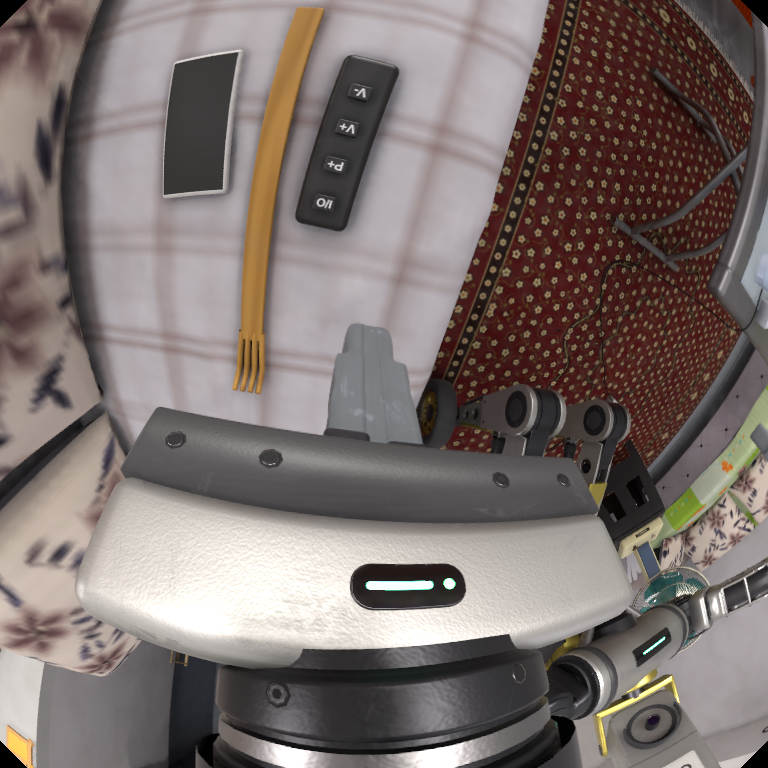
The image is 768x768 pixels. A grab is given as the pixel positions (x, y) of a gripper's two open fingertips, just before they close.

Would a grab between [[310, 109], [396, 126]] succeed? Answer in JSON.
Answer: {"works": true}

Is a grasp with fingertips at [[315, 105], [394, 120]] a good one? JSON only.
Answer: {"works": true}

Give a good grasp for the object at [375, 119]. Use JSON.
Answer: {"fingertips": [[306, 133], [383, 151]]}

